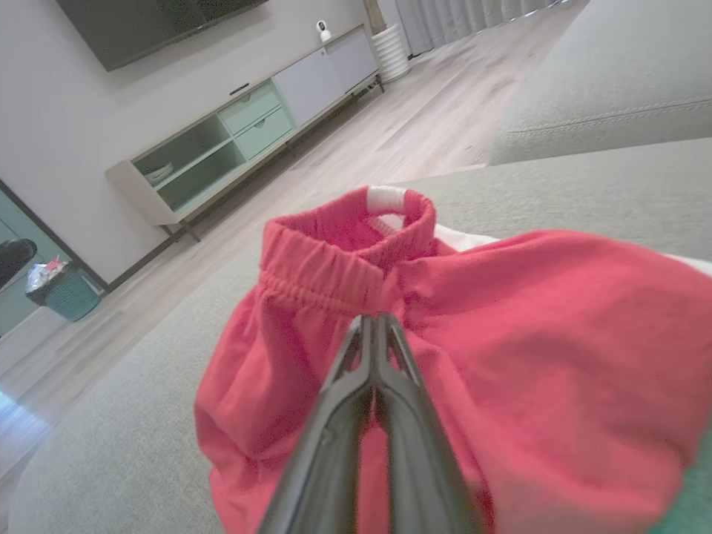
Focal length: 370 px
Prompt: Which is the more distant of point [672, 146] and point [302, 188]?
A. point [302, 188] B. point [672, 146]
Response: A

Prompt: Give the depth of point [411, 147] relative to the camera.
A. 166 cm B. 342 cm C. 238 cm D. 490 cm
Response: A

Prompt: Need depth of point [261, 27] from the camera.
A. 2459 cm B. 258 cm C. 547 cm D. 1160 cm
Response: B

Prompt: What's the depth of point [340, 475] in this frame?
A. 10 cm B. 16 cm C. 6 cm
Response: C

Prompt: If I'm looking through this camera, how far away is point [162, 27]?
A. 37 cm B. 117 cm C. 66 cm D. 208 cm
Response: D

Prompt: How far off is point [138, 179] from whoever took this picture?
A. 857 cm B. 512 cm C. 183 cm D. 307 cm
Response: C

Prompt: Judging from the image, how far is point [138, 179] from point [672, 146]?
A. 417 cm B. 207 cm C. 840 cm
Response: B

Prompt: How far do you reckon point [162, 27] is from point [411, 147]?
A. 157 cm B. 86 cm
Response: A

